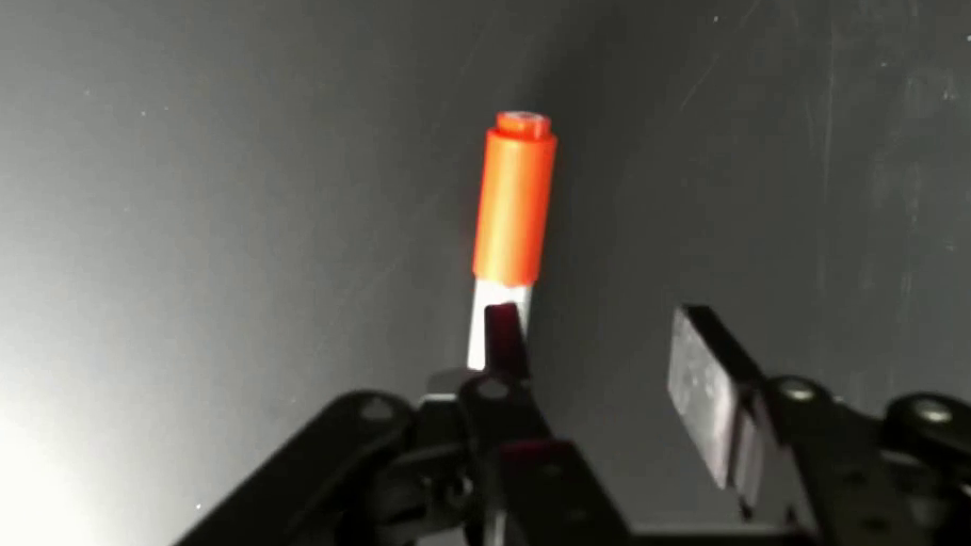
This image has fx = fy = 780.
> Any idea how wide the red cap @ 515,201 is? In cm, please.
approx. 1.9 cm
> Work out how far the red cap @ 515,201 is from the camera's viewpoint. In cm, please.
approx. 22.3 cm
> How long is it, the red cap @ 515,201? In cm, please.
approx. 5.1 cm
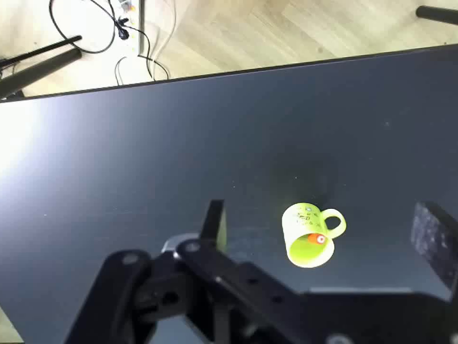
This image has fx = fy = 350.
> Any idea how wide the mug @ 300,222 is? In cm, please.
approx. 10.1 cm
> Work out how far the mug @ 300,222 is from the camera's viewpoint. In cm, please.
approx. 65.4 cm
